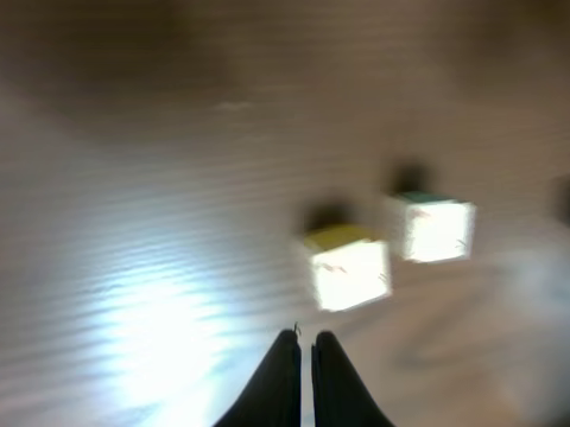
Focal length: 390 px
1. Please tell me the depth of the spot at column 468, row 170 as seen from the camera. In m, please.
The depth is 0.227 metres.
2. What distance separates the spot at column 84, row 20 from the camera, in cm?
About 15.1 centimetres from the camera.
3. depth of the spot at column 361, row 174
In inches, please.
It's roughly 8.1 inches from the lens.
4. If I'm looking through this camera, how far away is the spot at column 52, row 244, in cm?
Maybe 16.7 centimetres.
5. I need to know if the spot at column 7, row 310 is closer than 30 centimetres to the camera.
yes
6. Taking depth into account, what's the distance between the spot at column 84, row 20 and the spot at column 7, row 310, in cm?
Just about 12.3 centimetres.
